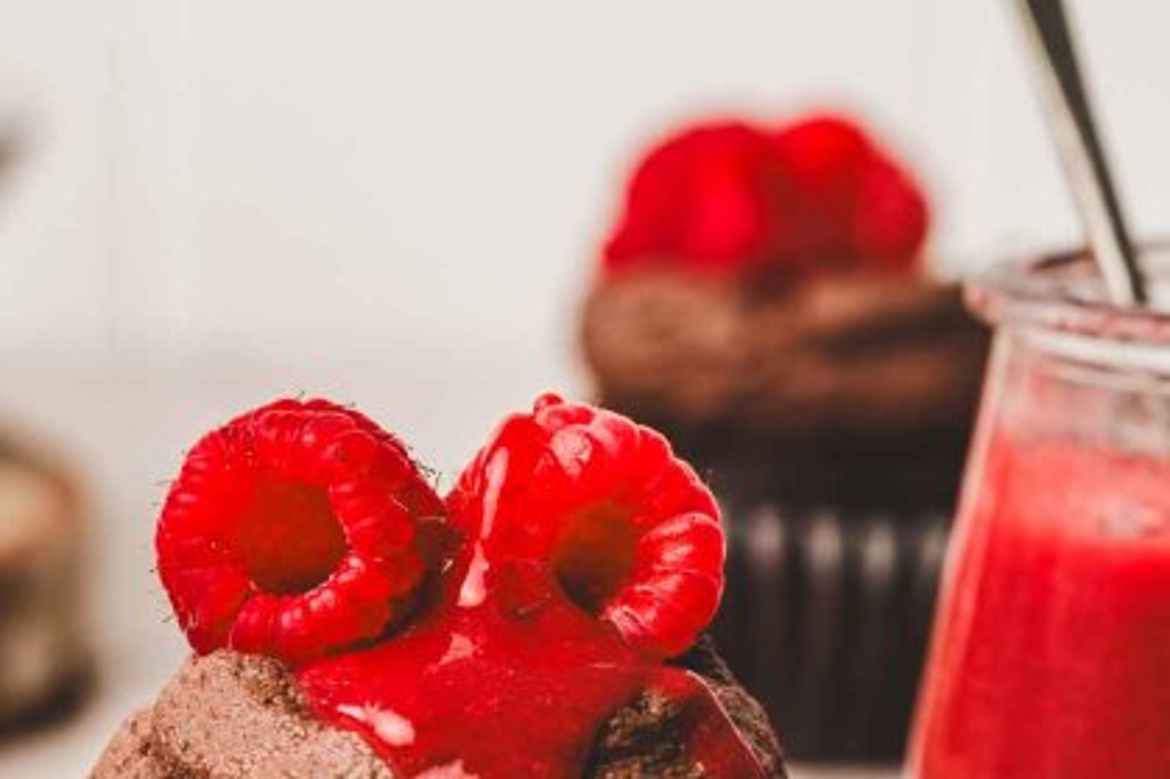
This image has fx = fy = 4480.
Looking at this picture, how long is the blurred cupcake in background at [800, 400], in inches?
approximately 3.0 inches
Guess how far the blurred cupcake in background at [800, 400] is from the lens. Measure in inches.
approximately 20.1 inches
